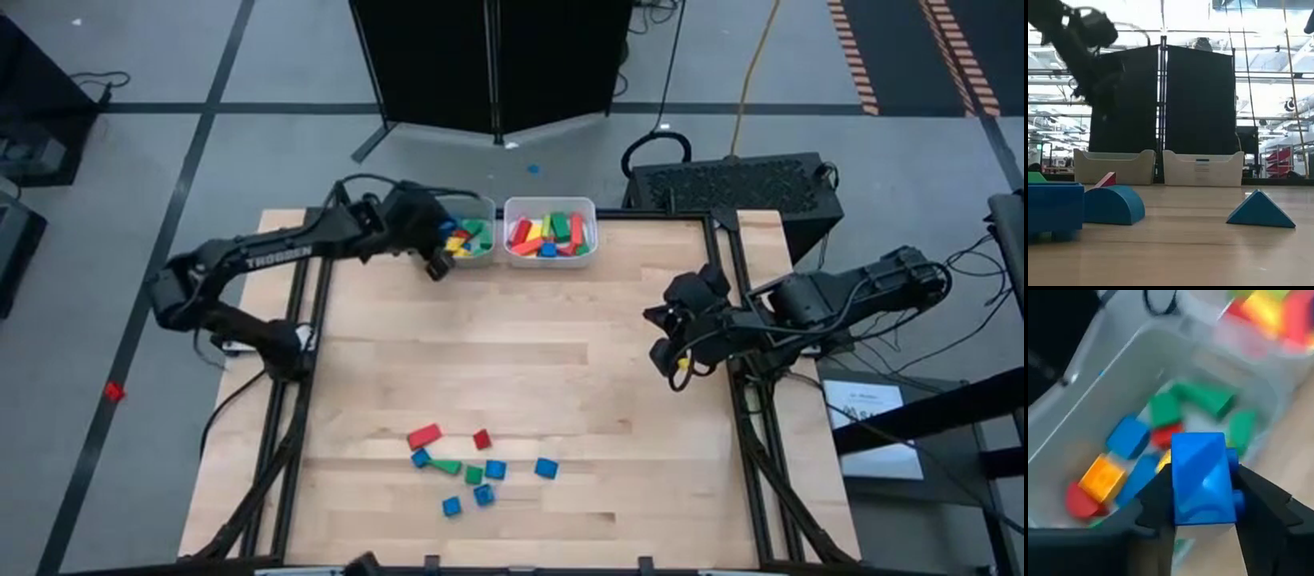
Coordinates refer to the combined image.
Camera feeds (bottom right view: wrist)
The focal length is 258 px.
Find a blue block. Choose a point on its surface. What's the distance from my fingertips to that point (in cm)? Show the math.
Where the fingertips would meet: pixel (1204, 480), depth ≈ 11.0 cm
Blue block: pixel (1200, 478), depth ≈ 8.3 cm
Ahead = object depth - fingertip depth = 8.3 - 11.0 = -2.7 cm
Right of the fingertips ≈ -0.4 cm
Down from the fingertips ≈ -0.5 cm
Straight-line distance = √(ahead² + right² + down²) = √((-2.7)² + (-0.4)² + (-0.5)²) = 2.8 cm
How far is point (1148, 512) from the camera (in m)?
0.065
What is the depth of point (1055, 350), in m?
1.227
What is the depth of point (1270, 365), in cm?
22.2
